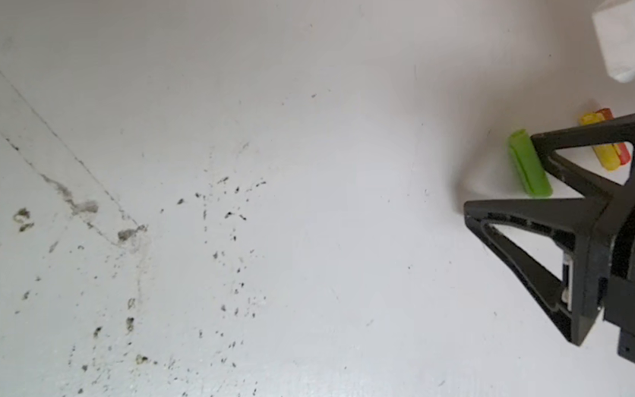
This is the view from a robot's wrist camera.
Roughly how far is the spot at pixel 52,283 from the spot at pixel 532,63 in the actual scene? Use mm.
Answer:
261 millimetres
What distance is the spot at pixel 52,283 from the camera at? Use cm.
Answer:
20.0 centimetres
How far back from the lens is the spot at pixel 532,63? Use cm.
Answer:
28.9 centimetres
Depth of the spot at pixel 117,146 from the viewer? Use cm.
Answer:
20.6 centimetres
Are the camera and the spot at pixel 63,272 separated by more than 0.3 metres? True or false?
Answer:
false
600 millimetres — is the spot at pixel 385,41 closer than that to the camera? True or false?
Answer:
true
